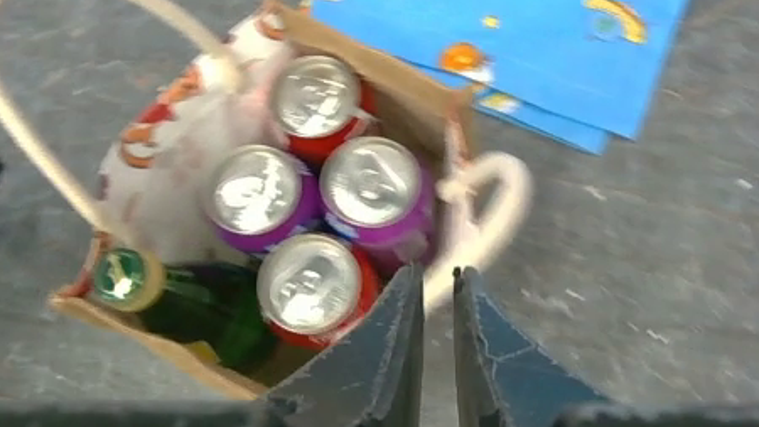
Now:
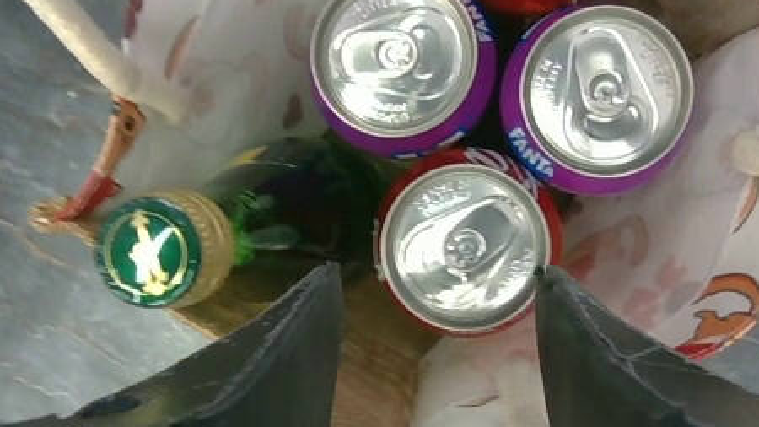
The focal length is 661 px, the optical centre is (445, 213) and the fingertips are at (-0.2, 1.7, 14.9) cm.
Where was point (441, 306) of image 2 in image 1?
[301, 320]
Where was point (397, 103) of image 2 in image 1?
[258, 214]
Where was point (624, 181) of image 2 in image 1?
[397, 226]
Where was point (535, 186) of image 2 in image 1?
[348, 245]
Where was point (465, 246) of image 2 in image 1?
[309, 281]
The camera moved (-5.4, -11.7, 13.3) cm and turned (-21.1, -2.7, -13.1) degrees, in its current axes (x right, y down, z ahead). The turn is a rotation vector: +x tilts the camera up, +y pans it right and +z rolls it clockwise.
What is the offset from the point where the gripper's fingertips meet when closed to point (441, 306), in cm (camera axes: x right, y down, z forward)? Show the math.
Same point in image 1: (301, 320)
Lens distortion: small
Corrected for the turn = (301, 320) rotated by (21.1, 2.7, 13.1) degrees = (339, 43)
Parallax in y = 43 − 306 = -263 px
Pixels from centre = 43 − 213 = -170 px
Depth = (focal length × move down − pixels from centre × move ahead) / parallax = (661 × (-11.7) − (-170) × 13.3) / (-263) = (-7733.7 − (-2261)) / (-263) = -5472.7 / (-263) = 20.8 cm
Right of the camera = (x − centre x) × depth / focal length = (441 − 445) × 20.8 / 661 = -0.1 cm
Down from the camera = (y − centre y) × depth / focal length = (306 − 213) × 20.8 / 661 = 2.9 cm
From the fingertips = (right, down, depth) − fingertips = (-0.1, 2.9, 20.8) − (-0.2, 1.7, 14.9) = (0.1, 1.2, 5.9) cm
If I closed now, would that point be between the fingertips? no
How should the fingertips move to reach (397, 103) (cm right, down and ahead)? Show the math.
Same point in image 1: (258, 214)
Lens distortion: small
Corrected for the turn = (258, 214) rotated by (21.1, 2.7, 13.1) degrees = (312, -81)
Parallax in y = -81 − 103 = -184 px
Pixels from centre = -81 − 213 = -294 px
Depth = (focal length × move down − pixels from centre × move ahead) / parallax = (661 × (-11.7) − (-294) × 13.3) / (-184) = (-7733.7 − (-3910.2)) / (-184) = -3823.5 / (-184) = 20.8 cm
Right of the camera = (x − centre x) × depth / focal length = (397 − 445) × 20.8 / 661 = -1.5 cm
Down from the camera = (y − centre y) × depth / focal length = (103 − 213) × 20.8 / 661 = -3.5 cm
From the fingertips = (right, down, depth) − fingertips = (-1.5, -3.5, 20.8) − (-0.2, 1.7, 14.9) = (-1.3, -5.2, 5.9) cm
If I closed now, would that point be between the fingertips? no
